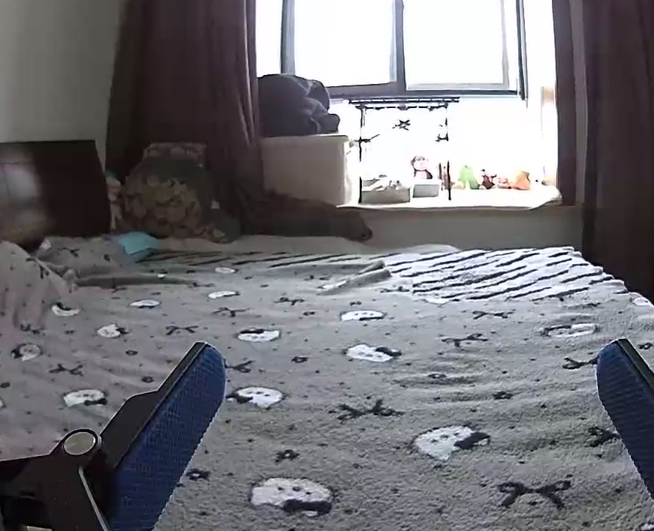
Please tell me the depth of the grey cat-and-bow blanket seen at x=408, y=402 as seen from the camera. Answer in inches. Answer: 26.2 in
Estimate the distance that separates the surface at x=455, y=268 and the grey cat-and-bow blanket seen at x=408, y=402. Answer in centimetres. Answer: 78.1 cm
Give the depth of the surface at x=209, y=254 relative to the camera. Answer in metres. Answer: 1.729 m
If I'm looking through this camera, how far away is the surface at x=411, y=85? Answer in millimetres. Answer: 2478 mm
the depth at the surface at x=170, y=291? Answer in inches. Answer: 50.5 in
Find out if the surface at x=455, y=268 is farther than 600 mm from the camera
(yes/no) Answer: yes
